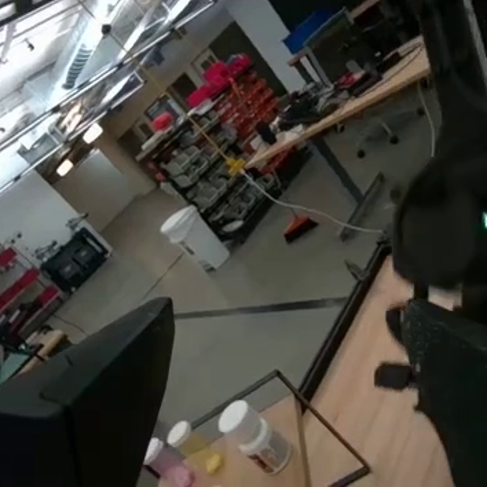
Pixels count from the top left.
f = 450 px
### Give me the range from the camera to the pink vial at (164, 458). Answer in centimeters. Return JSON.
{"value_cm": 45.8}

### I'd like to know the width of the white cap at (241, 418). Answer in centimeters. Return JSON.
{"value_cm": 3.6}

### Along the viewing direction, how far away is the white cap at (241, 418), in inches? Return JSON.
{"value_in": 15.3}

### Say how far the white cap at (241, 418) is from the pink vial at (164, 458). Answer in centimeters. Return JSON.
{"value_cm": 12.7}

